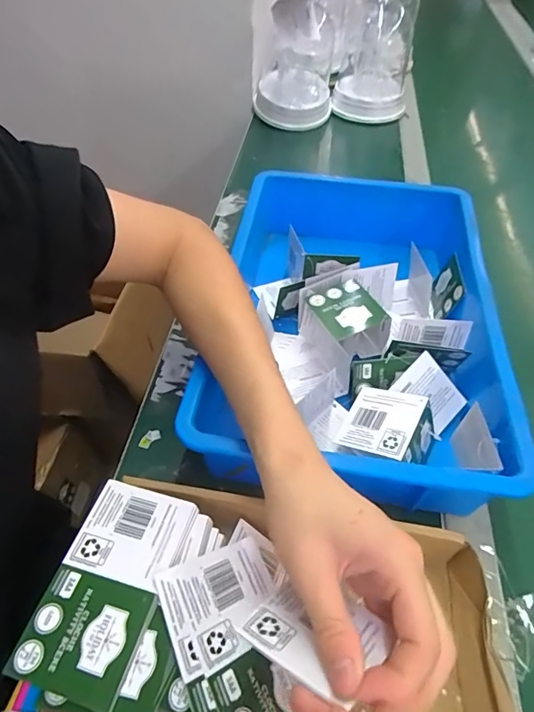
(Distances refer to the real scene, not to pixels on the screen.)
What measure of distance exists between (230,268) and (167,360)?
0.549ft

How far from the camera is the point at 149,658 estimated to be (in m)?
0.27

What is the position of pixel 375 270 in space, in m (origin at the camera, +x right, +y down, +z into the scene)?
(0.123, -0.098, 0.513)

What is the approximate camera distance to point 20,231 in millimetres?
257

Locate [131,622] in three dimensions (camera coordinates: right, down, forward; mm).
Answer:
(-84, 165, 279)

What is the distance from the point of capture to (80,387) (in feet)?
2.92

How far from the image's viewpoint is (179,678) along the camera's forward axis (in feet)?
0.89

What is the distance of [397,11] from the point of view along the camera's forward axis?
0.86 m

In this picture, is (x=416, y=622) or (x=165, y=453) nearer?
(x=416, y=622)

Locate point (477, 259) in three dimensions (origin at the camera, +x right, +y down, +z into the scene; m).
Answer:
(0.236, -0.108, 0.506)

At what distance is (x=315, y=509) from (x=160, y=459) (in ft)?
0.73

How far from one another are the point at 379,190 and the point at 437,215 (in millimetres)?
82

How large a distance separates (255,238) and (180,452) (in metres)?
0.35

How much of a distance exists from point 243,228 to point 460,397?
0.37 meters

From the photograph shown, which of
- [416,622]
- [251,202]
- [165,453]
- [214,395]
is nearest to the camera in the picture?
[416,622]

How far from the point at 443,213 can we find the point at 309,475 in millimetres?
451

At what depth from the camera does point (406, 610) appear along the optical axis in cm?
21.9

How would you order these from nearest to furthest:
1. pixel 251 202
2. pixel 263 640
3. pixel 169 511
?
pixel 263 640
pixel 169 511
pixel 251 202

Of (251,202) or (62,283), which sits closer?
(62,283)

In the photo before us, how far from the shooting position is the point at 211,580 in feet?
1.01

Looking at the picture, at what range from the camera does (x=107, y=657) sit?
0.27 metres

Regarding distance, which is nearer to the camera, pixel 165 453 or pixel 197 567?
pixel 197 567

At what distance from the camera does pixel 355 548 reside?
0.24m
